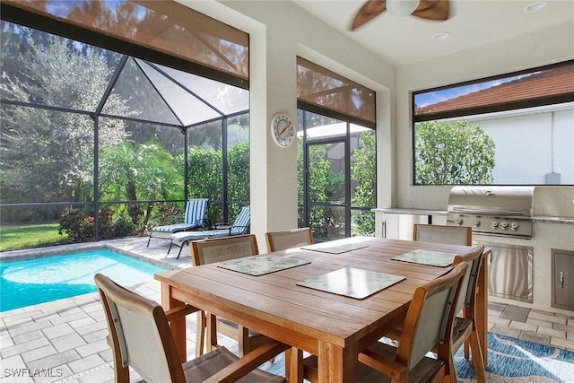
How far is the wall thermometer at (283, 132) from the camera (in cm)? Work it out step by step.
Endpoints: (282, 113), (283, 148)
Actual size ≈ 34.0 cm
Size in the image = √((283 - 282)² + (148 - 113)²) = 35 px
Focal length ≈ 330 px
Distance = focal length · actual size / size in the image = 330 · 34.0 / 35 = 320.6 cm
